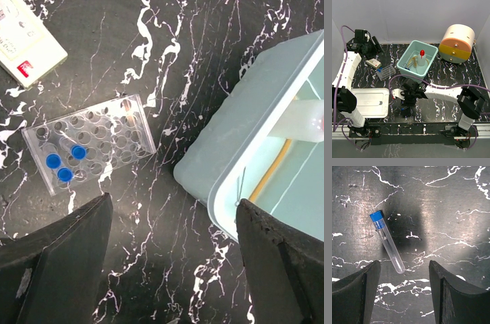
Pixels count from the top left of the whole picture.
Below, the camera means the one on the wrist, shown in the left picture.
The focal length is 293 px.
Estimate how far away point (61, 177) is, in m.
0.269
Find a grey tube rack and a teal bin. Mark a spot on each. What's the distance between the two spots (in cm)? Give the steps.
Grey tube rack: pixel (91, 142), depth ≈ 34.1 cm
Teal bin: pixel (233, 128), depth ≈ 35.2 cm
Offset across the image ≈ 16.8 cm
Depth offset = 35.2 - 34.1 = 1.1 cm
Straight-line distance = √(offset across the image² + depth offset²) = √(16.8² + 1.1²) = 16.8 cm
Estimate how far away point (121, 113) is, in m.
0.346
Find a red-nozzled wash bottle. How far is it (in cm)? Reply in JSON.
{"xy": [306, 121], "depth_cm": 39.1}
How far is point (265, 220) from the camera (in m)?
0.108
